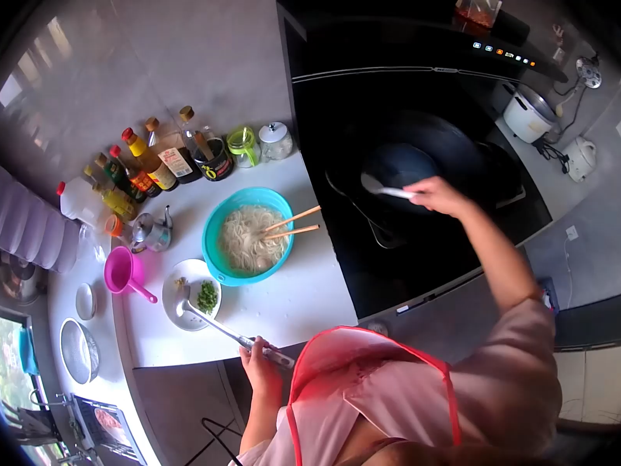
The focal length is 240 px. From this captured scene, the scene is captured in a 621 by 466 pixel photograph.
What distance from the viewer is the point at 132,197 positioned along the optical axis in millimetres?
628

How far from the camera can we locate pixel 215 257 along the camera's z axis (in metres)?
0.51

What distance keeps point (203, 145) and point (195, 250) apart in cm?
28.2

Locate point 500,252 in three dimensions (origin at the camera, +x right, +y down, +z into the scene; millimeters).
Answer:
(304, 32, 293)

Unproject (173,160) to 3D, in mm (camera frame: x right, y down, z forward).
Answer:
(-388, -204, 572)

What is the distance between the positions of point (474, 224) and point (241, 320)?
0.54 meters

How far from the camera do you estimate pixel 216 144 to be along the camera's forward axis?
1.929 ft

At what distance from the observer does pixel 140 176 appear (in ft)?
1.90

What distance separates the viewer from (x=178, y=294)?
0.53 meters

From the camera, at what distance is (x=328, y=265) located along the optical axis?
0.58 meters

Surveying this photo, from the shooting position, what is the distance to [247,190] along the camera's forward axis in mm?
571

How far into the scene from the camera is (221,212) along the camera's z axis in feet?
1.84

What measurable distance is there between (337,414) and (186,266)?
51.8 cm

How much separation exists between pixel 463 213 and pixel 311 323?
400 mm

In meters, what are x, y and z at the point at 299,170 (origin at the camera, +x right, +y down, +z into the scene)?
(-0.033, -0.181, 0.674)

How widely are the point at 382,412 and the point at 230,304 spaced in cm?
45.0

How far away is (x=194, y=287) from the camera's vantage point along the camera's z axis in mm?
558
